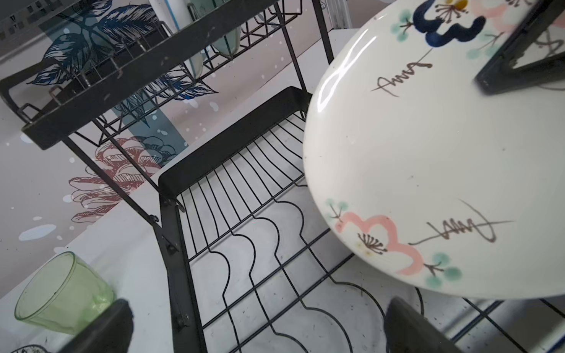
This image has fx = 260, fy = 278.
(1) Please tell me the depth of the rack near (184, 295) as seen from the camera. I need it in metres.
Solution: Around 0.273 m
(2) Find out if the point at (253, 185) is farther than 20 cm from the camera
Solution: Yes
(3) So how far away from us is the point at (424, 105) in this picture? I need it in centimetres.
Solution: Around 18.9 cm
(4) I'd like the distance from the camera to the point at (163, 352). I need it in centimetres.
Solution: Around 29.4 cm
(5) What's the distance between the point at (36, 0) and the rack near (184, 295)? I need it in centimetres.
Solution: Around 40.7 cm
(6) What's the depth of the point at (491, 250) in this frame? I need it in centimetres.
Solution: Around 14.5 cm
